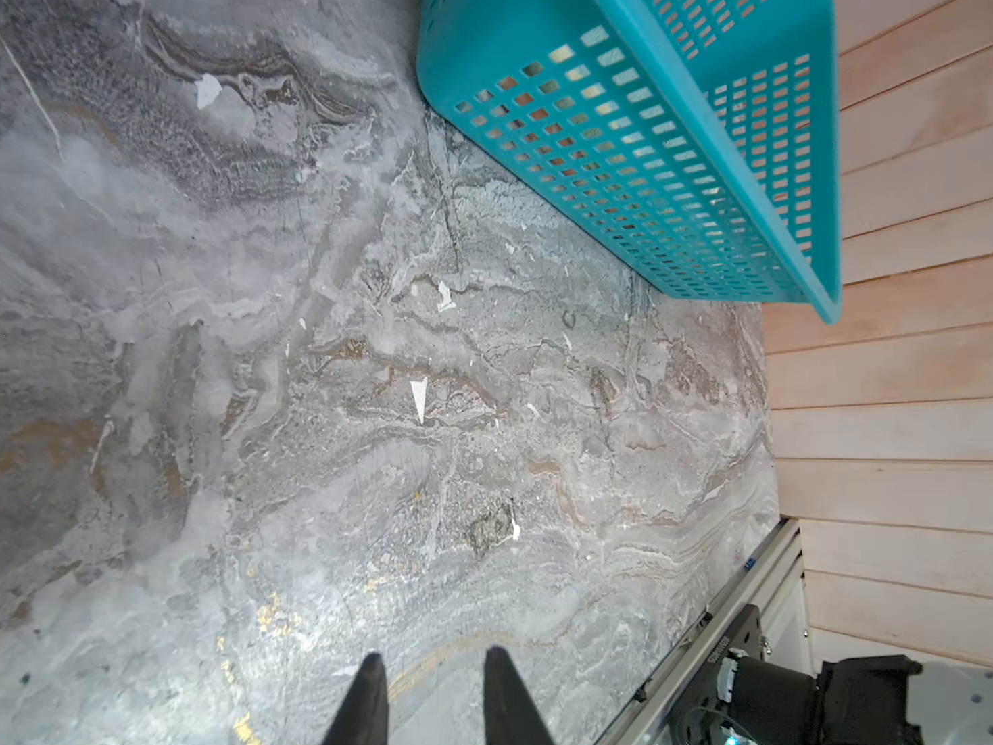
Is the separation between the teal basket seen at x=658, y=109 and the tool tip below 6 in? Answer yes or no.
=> No
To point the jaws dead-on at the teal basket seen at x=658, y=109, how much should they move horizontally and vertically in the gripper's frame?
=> Right by 3.6 in / up by 4.3 in
